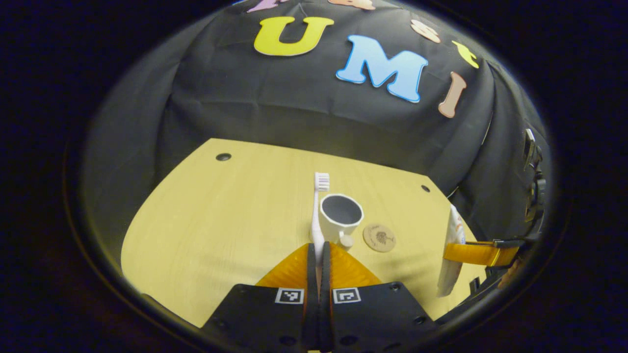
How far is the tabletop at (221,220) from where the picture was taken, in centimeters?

29.1 centimeters

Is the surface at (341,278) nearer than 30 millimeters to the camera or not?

no

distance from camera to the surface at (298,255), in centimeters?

11.5 centimeters

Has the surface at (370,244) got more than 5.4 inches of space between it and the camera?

yes

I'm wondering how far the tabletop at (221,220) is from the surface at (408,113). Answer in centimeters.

79.7 centimeters

